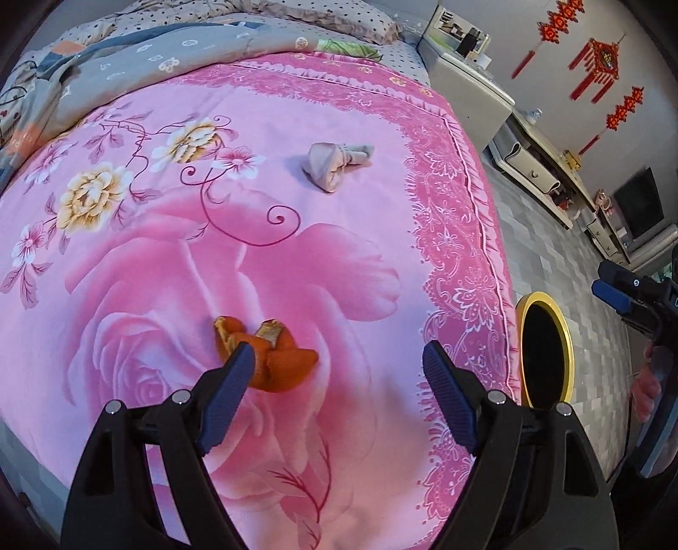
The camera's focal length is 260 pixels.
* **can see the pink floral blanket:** yes
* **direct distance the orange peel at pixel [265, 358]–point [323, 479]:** 4 inches
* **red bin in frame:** no
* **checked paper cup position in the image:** not found
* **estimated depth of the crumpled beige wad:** 11 inches
